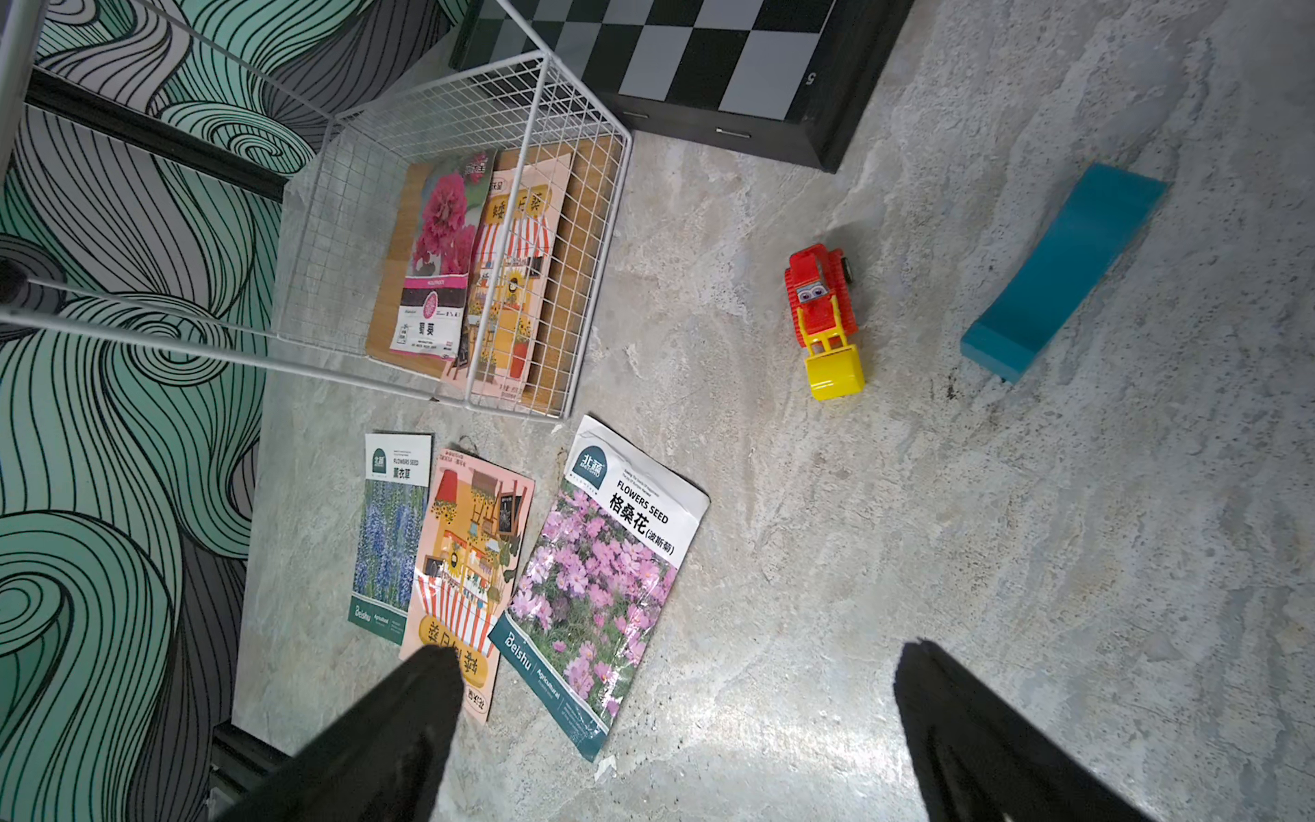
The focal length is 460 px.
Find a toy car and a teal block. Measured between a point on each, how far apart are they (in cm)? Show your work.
Toy car: at (819, 278), depth ≈ 21.8 cm
Teal block: at (1107, 209), depth ≈ 17.5 cm
Difference across the image ≈ 9.6 cm
Depth difference = 21.8 - 17.5 = 4.3 cm
Straight-line distance = sqrt(difference across the image^2 + depth difference^2) = sqrt(9.6^2 + 4.3^2) = 10.5 cm
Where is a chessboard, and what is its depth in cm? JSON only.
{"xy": [746, 75], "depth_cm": 24.7}
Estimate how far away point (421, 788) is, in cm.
8.4
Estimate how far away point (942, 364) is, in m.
0.216
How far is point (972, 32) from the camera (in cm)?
22.5
